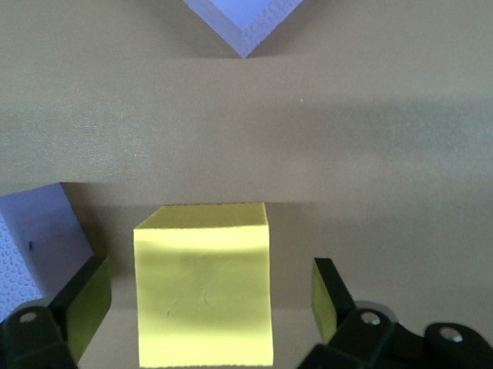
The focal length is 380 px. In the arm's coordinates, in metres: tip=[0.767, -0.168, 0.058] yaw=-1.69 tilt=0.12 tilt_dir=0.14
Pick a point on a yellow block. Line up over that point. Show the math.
Yellow block: at (203, 287)
Spot straight below the gripper: (210, 281)
Gap right in the image ≈ -0.004 m
Gap up in the image ≈ -0.002 m
Image right, in the arm's axes = (cos(yaw), sin(yaw)) = (cos(-1.69), sin(-1.69)) = (-0.119, -0.993)
Image up, in the arm's axes = (-sin(yaw), cos(yaw)) = (0.993, -0.119)
Move = gap right × image right + gap up × image up = -0.004 × (-0.119, -0.993) + (-0.002) × (0.993, -0.119) = (-0.002, 0.004) m
Goal = tip + move = (0.767, -0.168) + (-0.002, 0.004) = (0.765, -0.164) m
Distance to move = √((-0.002)² + 0.004²) = 0.004 m
Lined up before moving (within 0.02 m)? 0.004 < 0.02, so yes
